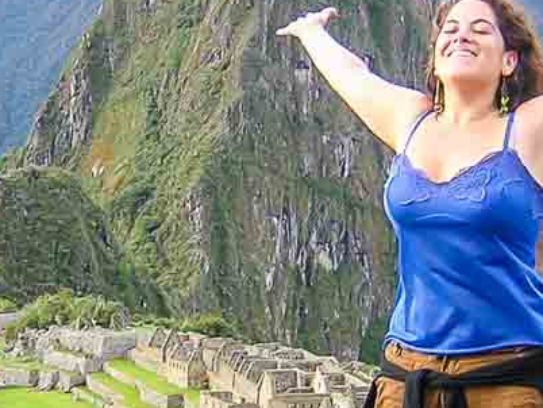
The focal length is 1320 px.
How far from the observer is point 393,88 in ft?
16.0

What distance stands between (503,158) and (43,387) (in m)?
39.6

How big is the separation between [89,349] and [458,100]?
140 feet

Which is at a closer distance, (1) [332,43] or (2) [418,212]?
(2) [418,212]

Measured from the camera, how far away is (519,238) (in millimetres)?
4378

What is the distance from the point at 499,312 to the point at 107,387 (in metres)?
36.7

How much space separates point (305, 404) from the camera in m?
31.0

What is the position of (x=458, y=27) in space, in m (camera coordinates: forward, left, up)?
(4.71, -0.65, 0.62)

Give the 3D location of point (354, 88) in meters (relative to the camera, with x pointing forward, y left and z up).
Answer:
(5.13, -0.32, 0.44)

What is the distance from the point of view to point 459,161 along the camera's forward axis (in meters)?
4.51

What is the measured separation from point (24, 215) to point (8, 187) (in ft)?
6.51

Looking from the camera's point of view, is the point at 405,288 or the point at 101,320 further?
the point at 101,320

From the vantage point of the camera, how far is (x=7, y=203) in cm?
7860

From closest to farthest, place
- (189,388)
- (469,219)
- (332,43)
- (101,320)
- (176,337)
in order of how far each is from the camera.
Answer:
1. (469,219)
2. (332,43)
3. (189,388)
4. (176,337)
5. (101,320)

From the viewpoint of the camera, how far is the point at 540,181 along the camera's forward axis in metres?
4.48

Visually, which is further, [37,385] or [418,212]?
[37,385]

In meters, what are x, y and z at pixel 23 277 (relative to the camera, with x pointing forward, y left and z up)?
(77.18, 14.64, -4.34)

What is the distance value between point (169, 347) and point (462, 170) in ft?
133

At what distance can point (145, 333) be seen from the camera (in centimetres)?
4821

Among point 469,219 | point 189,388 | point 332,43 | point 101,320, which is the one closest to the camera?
point 469,219

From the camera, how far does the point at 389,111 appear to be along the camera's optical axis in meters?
4.94

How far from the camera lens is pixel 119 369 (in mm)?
43170

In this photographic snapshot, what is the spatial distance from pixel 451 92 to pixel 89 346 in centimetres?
4287
